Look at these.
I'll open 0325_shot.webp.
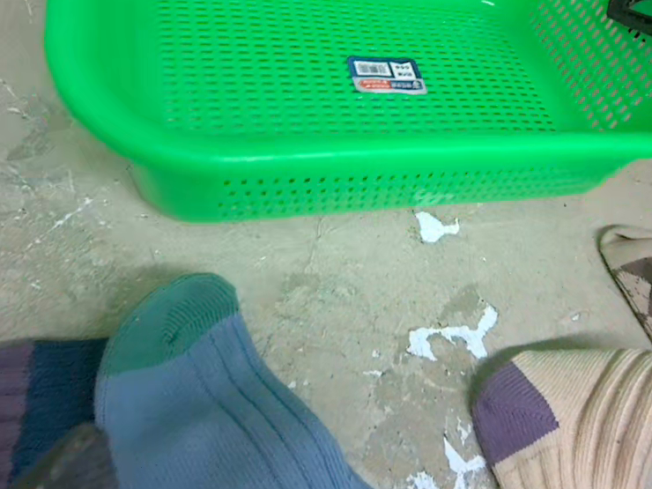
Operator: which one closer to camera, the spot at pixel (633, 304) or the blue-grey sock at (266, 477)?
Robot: The blue-grey sock at (266, 477)
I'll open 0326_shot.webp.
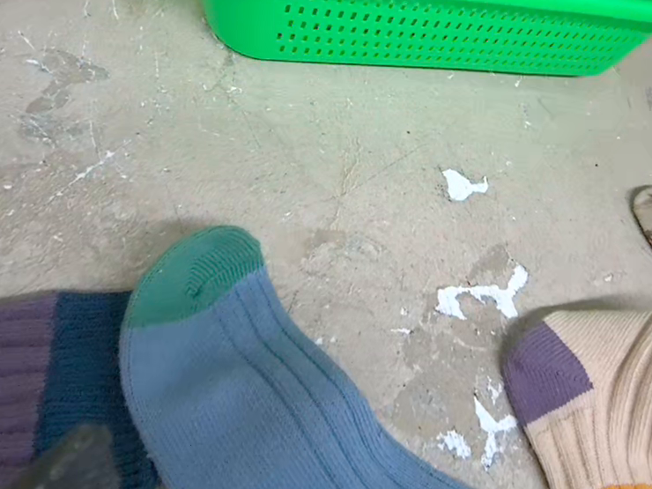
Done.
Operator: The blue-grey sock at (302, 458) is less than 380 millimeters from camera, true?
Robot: Yes
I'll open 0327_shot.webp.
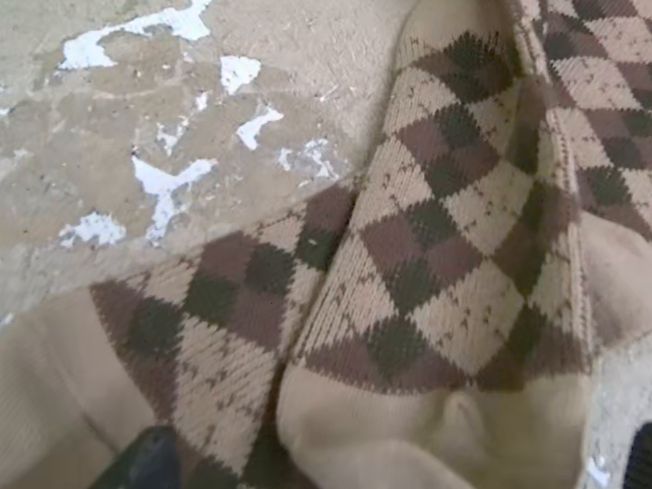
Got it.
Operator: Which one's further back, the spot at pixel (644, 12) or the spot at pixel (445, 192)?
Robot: The spot at pixel (644, 12)
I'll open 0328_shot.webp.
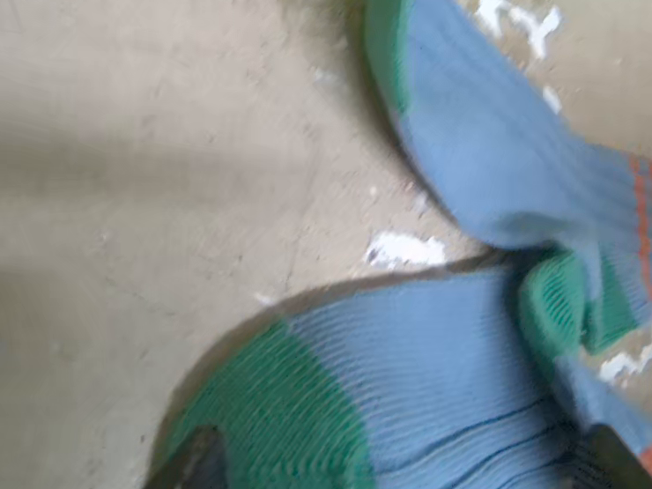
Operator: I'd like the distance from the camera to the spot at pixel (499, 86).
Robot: 206 millimeters
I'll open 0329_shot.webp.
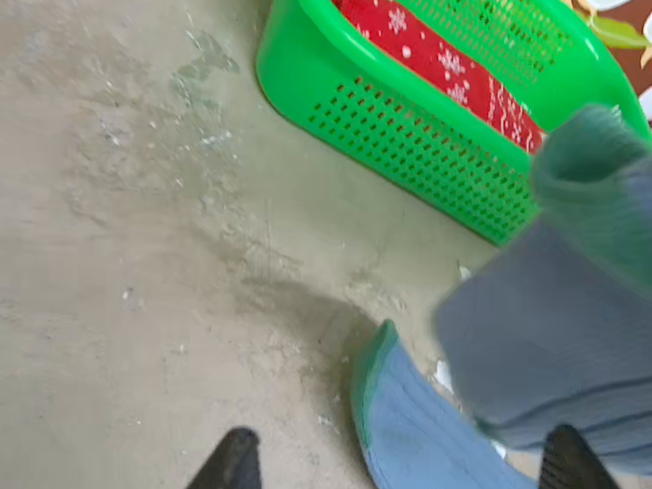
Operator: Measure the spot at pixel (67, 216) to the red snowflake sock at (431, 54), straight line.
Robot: 255 millimeters
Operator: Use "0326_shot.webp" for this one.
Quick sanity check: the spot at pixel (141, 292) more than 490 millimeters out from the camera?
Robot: No
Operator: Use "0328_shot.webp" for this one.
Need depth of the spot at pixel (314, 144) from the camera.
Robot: 168 millimeters
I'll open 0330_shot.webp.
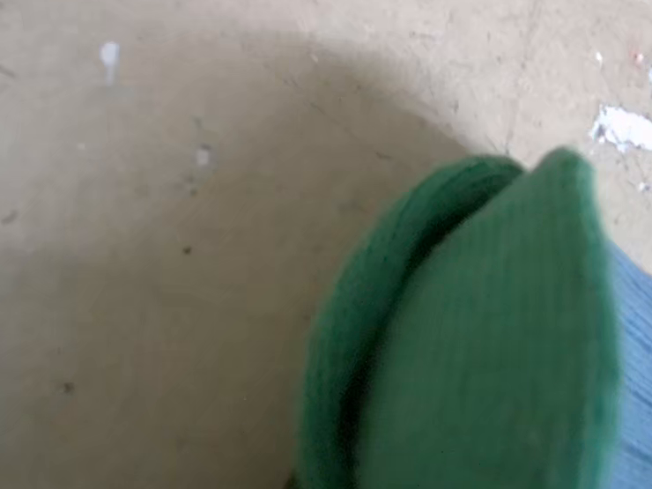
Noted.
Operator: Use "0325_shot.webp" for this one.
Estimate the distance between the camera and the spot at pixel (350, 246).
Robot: 341 millimeters
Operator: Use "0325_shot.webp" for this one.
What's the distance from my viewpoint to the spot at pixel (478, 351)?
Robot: 329 millimeters
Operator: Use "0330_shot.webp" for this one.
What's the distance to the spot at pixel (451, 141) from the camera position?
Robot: 116 millimeters
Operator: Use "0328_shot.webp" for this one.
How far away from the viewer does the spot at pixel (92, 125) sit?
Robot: 134 millimeters
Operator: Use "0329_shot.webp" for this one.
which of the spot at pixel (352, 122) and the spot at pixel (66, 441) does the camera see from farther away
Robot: The spot at pixel (352, 122)
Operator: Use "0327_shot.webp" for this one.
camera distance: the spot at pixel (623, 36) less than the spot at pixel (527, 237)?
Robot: No
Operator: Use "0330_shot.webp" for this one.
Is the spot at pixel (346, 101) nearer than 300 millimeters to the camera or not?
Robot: Yes
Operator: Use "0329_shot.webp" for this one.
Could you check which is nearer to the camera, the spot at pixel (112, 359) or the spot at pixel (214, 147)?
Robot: The spot at pixel (112, 359)
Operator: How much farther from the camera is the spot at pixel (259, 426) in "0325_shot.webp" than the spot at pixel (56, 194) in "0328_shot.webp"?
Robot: 136 millimeters
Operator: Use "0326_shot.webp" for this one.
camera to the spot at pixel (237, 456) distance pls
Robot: 245 millimeters
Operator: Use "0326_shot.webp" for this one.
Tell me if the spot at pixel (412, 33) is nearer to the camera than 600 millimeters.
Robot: Yes
